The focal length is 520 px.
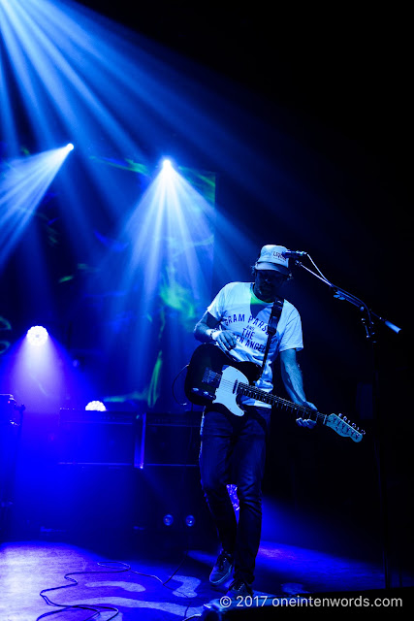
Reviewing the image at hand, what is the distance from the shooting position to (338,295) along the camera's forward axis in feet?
11.0

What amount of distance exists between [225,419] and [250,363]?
1.37 feet

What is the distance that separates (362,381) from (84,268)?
4.10 metres

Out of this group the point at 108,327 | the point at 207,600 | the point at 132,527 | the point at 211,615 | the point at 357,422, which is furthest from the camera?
the point at 108,327

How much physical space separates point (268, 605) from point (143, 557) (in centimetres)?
318

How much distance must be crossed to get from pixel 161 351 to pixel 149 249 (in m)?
1.53

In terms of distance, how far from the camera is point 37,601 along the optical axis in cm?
306

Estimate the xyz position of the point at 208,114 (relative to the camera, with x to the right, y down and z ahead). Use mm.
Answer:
(26, -2599, 6855)

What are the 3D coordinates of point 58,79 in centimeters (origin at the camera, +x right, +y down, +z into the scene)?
(-191, -297, 666)

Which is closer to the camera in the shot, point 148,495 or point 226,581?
point 226,581

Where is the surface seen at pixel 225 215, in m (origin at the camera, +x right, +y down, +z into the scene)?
(0.28, -1.42, 7.80)

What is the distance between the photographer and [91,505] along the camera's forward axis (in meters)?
5.03

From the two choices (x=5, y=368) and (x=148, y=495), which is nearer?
(x=148, y=495)

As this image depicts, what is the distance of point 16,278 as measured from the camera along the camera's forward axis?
714 centimetres

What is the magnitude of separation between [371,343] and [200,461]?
4.56ft

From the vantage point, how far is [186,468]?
5.11m

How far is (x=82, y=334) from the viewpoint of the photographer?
7.41 metres

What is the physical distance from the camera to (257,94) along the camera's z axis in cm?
621

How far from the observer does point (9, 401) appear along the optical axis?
5008mm

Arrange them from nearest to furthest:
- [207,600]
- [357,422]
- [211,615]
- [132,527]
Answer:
[211,615] → [207,600] → [132,527] → [357,422]

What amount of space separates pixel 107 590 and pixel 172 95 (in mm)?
5700

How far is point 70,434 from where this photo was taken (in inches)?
208

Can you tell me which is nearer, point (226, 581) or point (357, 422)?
point (226, 581)
